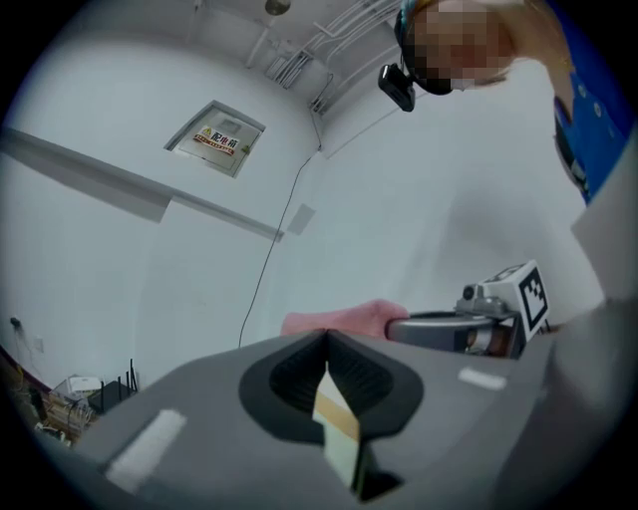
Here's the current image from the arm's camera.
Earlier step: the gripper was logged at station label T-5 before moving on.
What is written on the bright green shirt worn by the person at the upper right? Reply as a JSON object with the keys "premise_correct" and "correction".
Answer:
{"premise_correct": false, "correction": "The shirt is blue, not green."}
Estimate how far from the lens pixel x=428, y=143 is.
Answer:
The distance between the lens and pixel x=428, y=143 is 44.8 centimetres.
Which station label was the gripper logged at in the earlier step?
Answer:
The gripper was logged at station label T-5.
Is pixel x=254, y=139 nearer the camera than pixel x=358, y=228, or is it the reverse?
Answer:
From the camera's viewpoint, the closer of pixel x=254, y=139 and pixel x=358, y=228 is pixel x=358, y=228.
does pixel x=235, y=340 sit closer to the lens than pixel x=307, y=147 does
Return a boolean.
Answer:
True
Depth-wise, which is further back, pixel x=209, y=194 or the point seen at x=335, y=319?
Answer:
Between pixel x=209, y=194 and the point seen at x=335, y=319, the one lying at greater depth is pixel x=209, y=194.
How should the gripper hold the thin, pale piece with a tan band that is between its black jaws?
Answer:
Gently but securely, without bending it.
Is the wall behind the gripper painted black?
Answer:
No, the wall is white.
